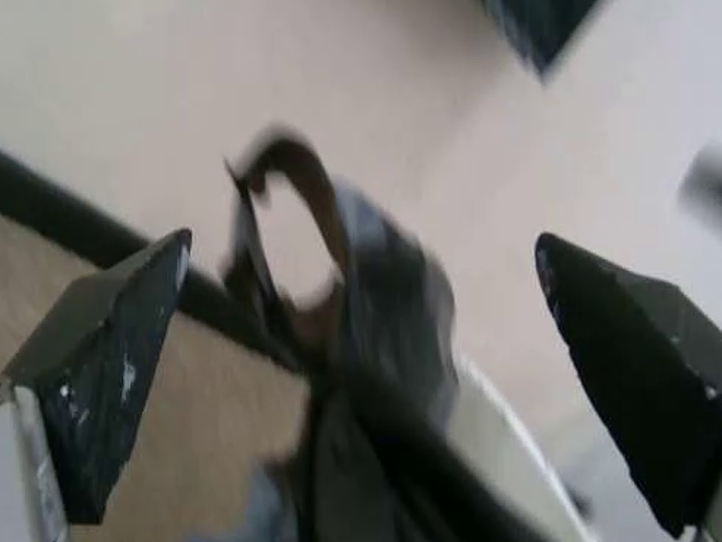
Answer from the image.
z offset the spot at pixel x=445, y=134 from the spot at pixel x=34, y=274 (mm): 93
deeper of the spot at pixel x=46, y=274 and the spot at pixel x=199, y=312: spot at pixel x=199, y=312
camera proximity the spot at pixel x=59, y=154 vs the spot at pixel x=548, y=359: spot at pixel x=59, y=154
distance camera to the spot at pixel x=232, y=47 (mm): 426
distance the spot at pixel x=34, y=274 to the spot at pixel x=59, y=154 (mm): 91
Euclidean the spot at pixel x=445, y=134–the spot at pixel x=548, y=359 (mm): 408
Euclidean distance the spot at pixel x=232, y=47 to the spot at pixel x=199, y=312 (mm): 247
